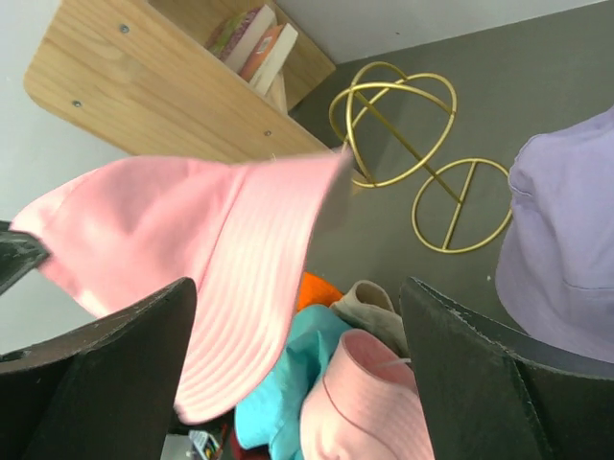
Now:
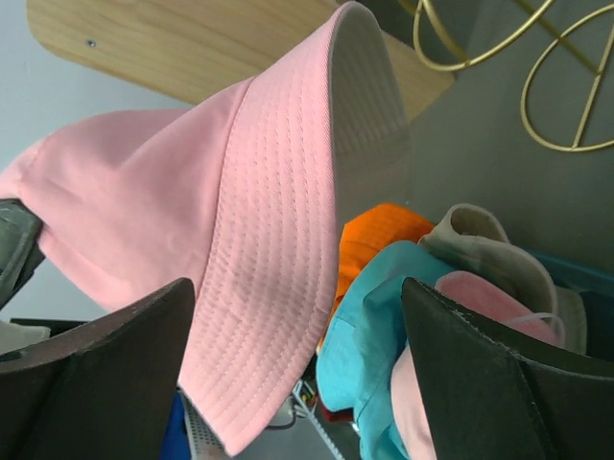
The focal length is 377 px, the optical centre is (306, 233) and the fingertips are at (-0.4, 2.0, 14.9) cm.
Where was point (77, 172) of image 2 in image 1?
[93, 227]
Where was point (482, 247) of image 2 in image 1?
[375, 314]
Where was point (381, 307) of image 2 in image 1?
[299, 354]
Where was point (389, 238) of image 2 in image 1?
[308, 301]
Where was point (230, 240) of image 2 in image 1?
[212, 297]
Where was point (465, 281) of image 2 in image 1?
[361, 337]
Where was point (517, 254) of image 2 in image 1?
[399, 321]
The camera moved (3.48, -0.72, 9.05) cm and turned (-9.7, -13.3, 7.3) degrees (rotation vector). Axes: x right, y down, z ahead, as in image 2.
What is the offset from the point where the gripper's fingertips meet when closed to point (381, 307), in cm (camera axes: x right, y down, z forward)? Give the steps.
Same point in image 1: (299, 354)
Lens distortion: small
With the camera's turn undone = (299, 354) rotated by (9.7, 13.3, -7.3) degrees = (398, 283)
Parallax in y = 283 - 307 = -24 px
Pixels from centre = 283 - 233 = 50 px
Depth = (focal length * move down - pixels from centre * move ahead) / parallax = (377 * (-0.72) - 50 * 9.05) / (-24) = (-271.44 - 452.5) / (-24) = -723.94 / (-24) = 30.2 cm
Right of the camera = (x - centre x) * depth / focal length = (381 - 306) * 30.2 / 377 = 6.0 cm
Down from the camera = (y - centre y) * depth / focal length = (307 - 233) * 30.2 / 377 = 5.9 cm
Offset = (right, down, depth) - fingertips = (6.0, 5.9, 30.2) - (-0.4, 2.0, 14.9) = (6.4, 3.9, 15.3) cm
Between the fingers? no
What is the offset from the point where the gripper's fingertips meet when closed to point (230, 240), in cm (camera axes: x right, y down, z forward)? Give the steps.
Same point in image 1: (212, 297)
Lens distortion: small
With the camera's turn undone = (212, 297) rotated by (9.7, 13.3, -7.3) degrees = (307, 237)
Parallax in x = 307 - 230 = 77 px
Pixels from centre = 307 - 306 = 1 px
Depth = (focal length * move right - pixels from centre * move ahead) / parallax = (377 * 3.48 - 1 * 9.05) / 77 = (1311.96 - 9.05) / 77 = 1302.91 / 77 = 16.9 cm
Right of the camera = (x - centre x) * depth / focal length = (230 - 306) * 16.9 / 377 = -3.4 cm
Down from the camera = (y - centre y) * depth / focal length = (240 - 233) * 16.9 / 377 = 0.3 cm
Offset = (right, down, depth) - fingertips = (-3.4, 0.3, 16.9) - (-0.4, 2.0, 14.9) = (-3.0, -1.7, 2.0) cm
Between the fingers? no
